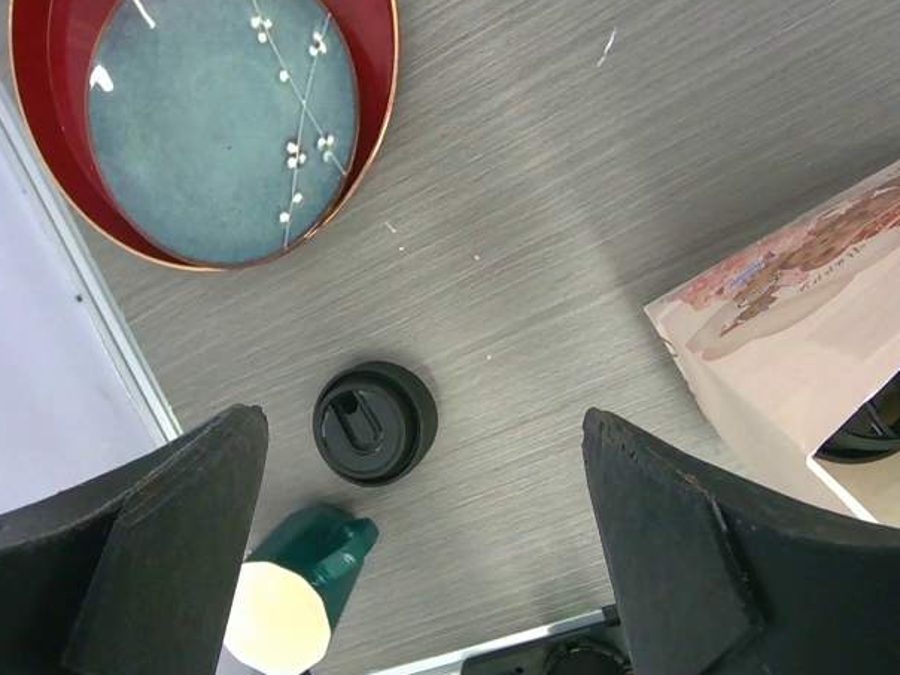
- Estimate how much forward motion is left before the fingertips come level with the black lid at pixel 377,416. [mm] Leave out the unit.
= 144
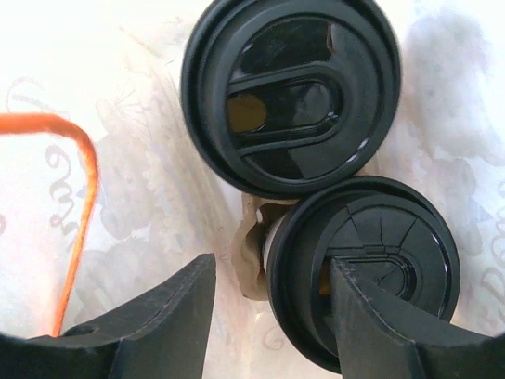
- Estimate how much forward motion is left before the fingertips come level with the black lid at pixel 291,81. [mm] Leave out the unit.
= 43
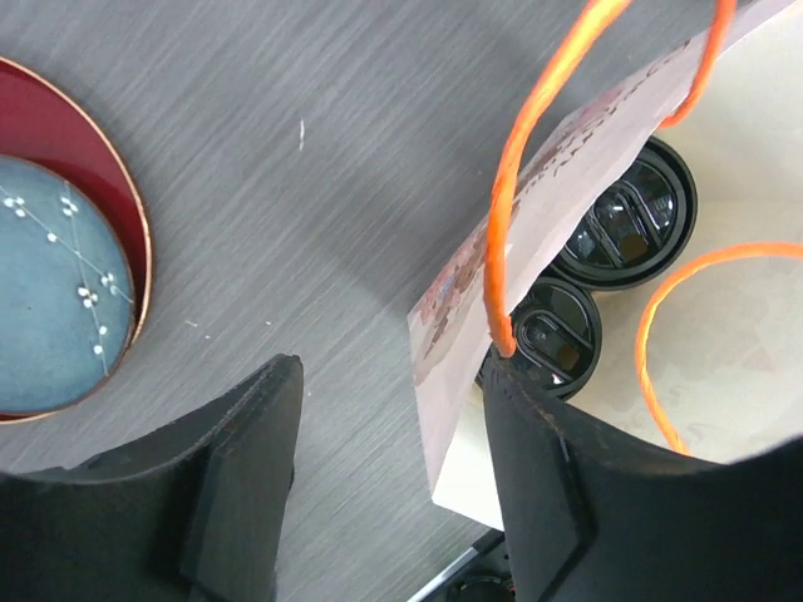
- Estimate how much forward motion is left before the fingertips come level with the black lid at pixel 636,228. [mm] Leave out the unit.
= 119
